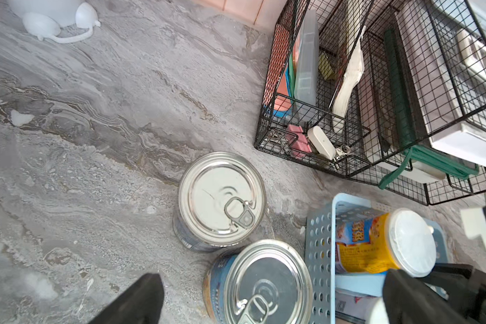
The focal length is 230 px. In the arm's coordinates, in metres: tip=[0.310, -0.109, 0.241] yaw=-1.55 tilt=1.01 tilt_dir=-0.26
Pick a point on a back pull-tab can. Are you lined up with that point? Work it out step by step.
Back pull-tab can: pixel (221, 200)
Where the gripper would land if it went straight down: (197, 278)
Gap right in the image ~ 0.001 m
Gap up in the image ~ 0.062 m
Image right, in the arm's axes = (cos(yaw), sin(yaw)) = (cos(-1.55), sin(-1.55)) = (0.021, -1.000)
Image up, in the arm's axes = (-sin(yaw), cos(yaw)) = (1.000, 0.021)
Move = gap right * image right + gap up * image up = 0.001 * (0.021, -1.000) + 0.062 * (1.000, 0.021) = (0.062, 0.000) m
Target = tip + move = (0.310, -0.109) + (0.062, 0.000) = (0.372, -0.109) m
Distance to move = sqrt(0.062**2 + 0.000**2) = 0.062 m
Lined up (within 0.02 m)? 0.062 >= 0.02, so no
